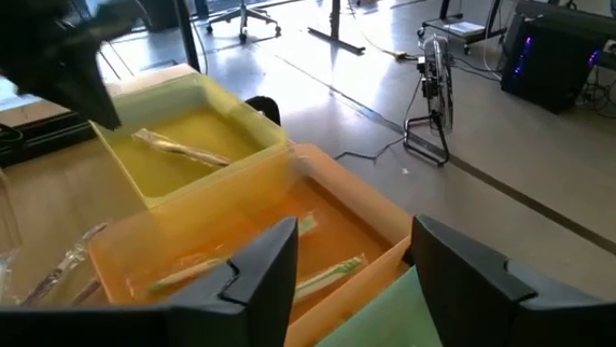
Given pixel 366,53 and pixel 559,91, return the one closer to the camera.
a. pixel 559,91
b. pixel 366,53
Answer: a
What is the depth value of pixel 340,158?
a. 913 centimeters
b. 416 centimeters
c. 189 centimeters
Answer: c
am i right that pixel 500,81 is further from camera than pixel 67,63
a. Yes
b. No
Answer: a
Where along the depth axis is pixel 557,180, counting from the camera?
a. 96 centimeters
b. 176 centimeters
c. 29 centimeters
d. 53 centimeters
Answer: b
